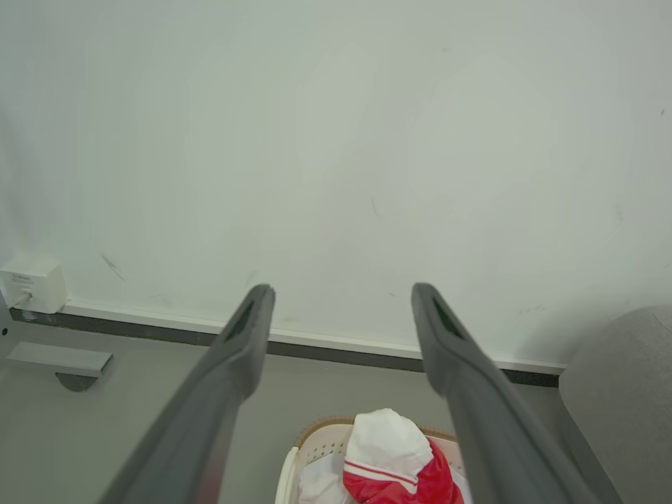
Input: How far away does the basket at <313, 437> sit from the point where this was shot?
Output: 18.1 inches
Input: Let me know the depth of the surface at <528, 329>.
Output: 28.7 inches
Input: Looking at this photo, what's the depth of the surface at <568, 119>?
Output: 20.8 inches
